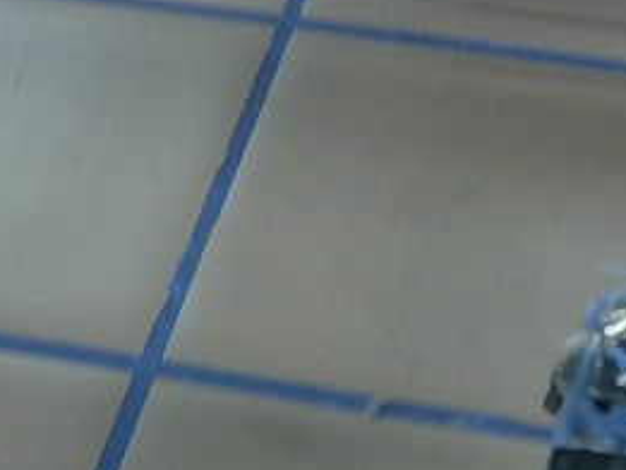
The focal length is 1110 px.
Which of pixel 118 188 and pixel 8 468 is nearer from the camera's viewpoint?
pixel 8 468

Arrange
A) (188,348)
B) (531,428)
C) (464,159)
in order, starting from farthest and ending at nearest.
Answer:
(464,159), (188,348), (531,428)

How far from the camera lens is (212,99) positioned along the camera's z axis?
24.98 inches

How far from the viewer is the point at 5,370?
21.00 inches

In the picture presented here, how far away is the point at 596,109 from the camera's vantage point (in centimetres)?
60.4

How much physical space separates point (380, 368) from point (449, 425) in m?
0.04

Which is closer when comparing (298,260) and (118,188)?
(298,260)

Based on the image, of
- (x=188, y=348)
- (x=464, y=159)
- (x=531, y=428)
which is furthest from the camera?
(x=464, y=159)

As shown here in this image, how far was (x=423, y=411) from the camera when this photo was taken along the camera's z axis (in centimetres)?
49.5

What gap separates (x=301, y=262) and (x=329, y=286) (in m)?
0.02

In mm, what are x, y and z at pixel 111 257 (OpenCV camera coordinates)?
(-97, 12, 570)

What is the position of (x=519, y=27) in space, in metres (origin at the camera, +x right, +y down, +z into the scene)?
(0.119, -0.120, 0.651)

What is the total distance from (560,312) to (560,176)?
88 millimetres

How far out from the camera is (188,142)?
61.5 cm

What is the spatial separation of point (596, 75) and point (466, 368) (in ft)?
0.68

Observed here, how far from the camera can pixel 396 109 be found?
0.62 meters

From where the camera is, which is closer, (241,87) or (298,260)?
(298,260)

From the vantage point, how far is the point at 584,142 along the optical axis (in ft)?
1.94

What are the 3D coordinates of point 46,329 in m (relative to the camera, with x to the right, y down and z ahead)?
(-0.123, 0.045, 0.546)

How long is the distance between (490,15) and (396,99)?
3.39 inches

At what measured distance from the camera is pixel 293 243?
22.24 inches

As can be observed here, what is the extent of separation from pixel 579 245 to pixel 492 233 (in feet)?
0.14

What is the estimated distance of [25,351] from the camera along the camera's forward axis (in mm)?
539
